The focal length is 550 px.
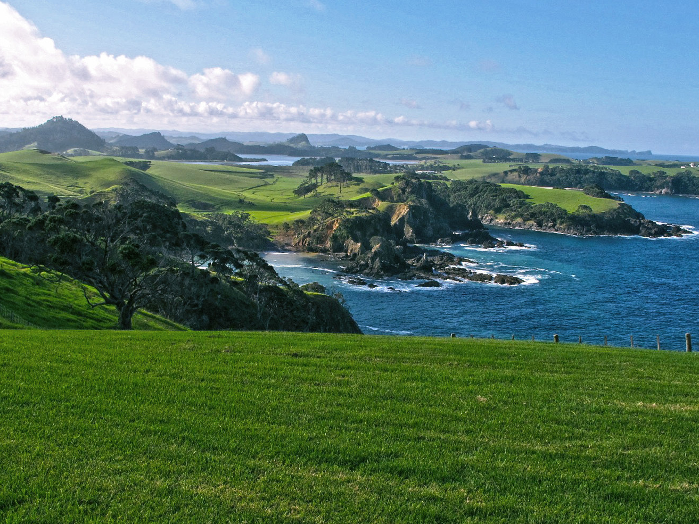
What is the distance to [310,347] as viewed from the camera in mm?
21857

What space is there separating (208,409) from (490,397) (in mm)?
7957

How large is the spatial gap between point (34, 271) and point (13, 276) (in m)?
1.88

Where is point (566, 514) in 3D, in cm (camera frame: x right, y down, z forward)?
(377, 442, 1014)

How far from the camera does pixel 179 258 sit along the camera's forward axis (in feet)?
254

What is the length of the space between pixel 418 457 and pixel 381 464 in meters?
0.92

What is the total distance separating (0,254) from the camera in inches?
2780

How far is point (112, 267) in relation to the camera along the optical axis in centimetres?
3666

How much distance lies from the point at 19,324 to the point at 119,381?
2201 cm

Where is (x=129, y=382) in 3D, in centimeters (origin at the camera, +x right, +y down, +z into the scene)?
(-630, 345, 1538)

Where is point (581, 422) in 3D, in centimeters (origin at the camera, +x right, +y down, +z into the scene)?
(586, 409, 1471)

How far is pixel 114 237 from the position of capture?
188 feet

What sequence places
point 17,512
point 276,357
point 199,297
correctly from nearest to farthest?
1. point 17,512
2. point 276,357
3. point 199,297

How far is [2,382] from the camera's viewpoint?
14308 millimetres

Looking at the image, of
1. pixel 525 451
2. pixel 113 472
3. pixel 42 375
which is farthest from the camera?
pixel 42 375

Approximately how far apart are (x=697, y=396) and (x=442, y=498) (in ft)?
38.6

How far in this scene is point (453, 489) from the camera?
10.6 meters

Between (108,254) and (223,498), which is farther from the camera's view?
(108,254)

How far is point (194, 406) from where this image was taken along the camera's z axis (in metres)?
13.9

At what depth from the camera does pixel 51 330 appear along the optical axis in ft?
85.7

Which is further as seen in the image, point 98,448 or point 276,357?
point 276,357

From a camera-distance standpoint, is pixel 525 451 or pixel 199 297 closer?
pixel 525 451

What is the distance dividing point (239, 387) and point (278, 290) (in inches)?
2115
